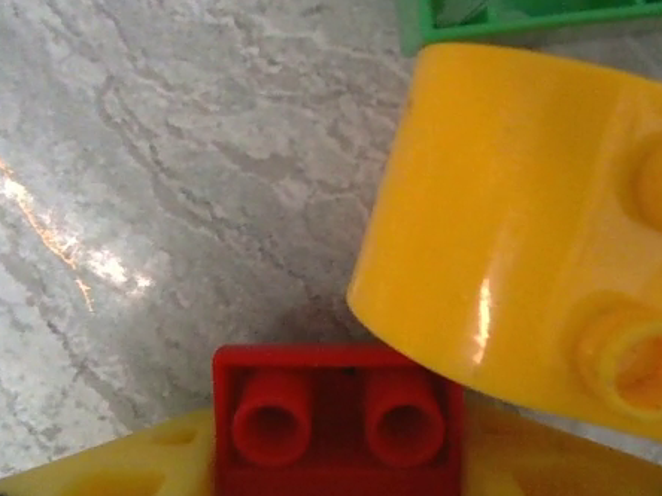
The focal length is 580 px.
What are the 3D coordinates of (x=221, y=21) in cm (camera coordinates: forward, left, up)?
(8.2, 1.6, 3.3)

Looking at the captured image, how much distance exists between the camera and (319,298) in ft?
0.300

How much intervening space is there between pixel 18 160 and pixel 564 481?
87 millimetres

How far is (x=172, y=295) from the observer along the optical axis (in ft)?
0.299

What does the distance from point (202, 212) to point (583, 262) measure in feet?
0.184

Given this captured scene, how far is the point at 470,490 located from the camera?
7.3 cm

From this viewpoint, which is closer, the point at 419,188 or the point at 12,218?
the point at 419,188

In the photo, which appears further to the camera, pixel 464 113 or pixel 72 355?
pixel 72 355

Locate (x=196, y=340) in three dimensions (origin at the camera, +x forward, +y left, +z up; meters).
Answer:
(0.093, 0.021, -0.014)

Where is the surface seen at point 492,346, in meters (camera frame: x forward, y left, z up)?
(0.056, -0.015, -0.009)

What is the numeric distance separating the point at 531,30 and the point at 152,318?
0.068m

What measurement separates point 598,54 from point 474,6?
2.0cm

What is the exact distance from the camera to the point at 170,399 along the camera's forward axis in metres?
0.095

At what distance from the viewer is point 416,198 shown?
0.198 feet

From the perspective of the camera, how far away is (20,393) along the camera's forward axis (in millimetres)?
94

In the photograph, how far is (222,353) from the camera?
7.6 centimetres

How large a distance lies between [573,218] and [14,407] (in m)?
0.089

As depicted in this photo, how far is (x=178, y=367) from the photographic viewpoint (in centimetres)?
9.4

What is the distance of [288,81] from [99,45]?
0.028 metres

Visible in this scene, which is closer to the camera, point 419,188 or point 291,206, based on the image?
point 419,188

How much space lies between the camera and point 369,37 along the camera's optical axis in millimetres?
83
